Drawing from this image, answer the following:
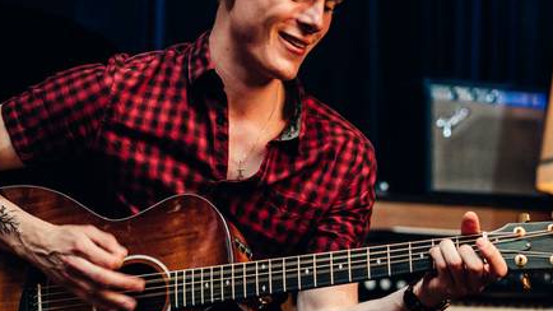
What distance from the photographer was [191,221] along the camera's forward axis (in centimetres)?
214

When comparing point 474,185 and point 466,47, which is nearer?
point 474,185

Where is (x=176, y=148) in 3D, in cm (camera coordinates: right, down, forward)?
(-18, -1, 229)

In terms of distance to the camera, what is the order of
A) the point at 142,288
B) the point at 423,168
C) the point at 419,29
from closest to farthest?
the point at 142,288, the point at 423,168, the point at 419,29

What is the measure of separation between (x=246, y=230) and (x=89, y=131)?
343 mm

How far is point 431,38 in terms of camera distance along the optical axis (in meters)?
4.49

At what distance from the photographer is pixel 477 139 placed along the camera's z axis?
12.5 ft

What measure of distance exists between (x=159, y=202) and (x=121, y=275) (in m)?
0.15

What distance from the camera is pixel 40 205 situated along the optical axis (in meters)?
2.30

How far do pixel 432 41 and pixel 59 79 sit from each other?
93.5 inches

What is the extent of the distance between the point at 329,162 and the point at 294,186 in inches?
3.6

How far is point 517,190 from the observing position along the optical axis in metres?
3.87

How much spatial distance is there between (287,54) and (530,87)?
2.17 m

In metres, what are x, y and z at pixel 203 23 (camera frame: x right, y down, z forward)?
(-0.25, -0.44, 4.20)

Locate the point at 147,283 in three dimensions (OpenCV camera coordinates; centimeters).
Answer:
(-22, 22, 214)

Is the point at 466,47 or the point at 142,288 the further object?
the point at 466,47

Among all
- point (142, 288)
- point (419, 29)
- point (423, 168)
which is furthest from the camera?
point (419, 29)

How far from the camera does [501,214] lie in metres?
3.66

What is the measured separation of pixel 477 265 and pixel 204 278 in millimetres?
458

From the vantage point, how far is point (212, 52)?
2.39m

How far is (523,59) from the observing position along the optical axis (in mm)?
4538

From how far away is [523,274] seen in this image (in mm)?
2000

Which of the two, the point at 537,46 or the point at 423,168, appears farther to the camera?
the point at 537,46
